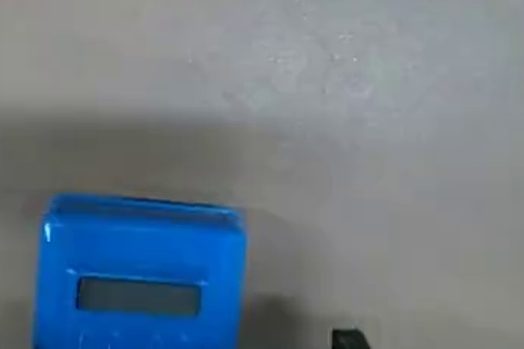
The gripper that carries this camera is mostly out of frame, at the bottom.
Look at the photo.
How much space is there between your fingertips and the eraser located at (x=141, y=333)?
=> 14 mm
